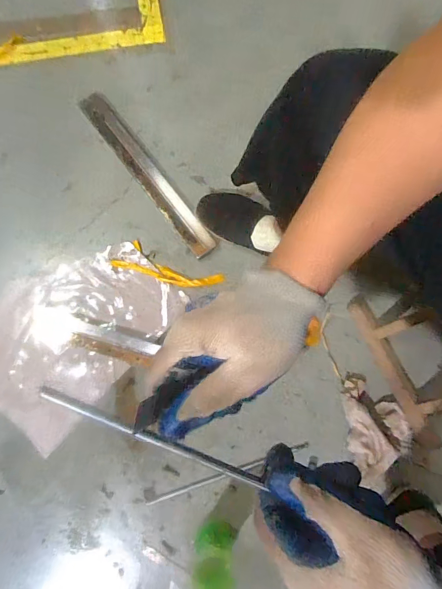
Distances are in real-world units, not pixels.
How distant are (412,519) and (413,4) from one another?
118.1 cm

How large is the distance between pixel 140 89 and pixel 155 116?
0.09 m

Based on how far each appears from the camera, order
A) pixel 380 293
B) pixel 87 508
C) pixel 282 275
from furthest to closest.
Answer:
pixel 380 293
pixel 87 508
pixel 282 275

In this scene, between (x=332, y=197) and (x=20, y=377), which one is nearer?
(x=332, y=197)

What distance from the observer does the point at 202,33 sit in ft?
3.01

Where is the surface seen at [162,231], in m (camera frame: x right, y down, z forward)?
(-0.123, -0.134, 0.808)

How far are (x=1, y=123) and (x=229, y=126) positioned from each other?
508mm

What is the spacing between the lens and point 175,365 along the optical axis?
0.26 m

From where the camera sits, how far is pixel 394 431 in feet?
2.44

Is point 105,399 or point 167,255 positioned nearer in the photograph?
point 105,399

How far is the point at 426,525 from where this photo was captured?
2.142 feet

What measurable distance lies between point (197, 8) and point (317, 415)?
0.99 m

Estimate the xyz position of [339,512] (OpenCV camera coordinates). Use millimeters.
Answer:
(76, 141, 246)

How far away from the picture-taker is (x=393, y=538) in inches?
9.35

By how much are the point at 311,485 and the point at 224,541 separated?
0.52 metres

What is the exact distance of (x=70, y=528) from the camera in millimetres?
713

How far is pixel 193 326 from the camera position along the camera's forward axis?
250 mm

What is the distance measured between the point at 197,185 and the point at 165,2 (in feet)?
1.60

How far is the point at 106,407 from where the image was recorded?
2.378ft

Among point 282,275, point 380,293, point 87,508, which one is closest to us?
point 282,275

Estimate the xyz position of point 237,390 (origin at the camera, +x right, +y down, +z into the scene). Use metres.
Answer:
(0.010, 0.060, 0.239)

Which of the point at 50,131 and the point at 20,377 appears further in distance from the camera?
the point at 50,131

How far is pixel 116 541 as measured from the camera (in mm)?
708
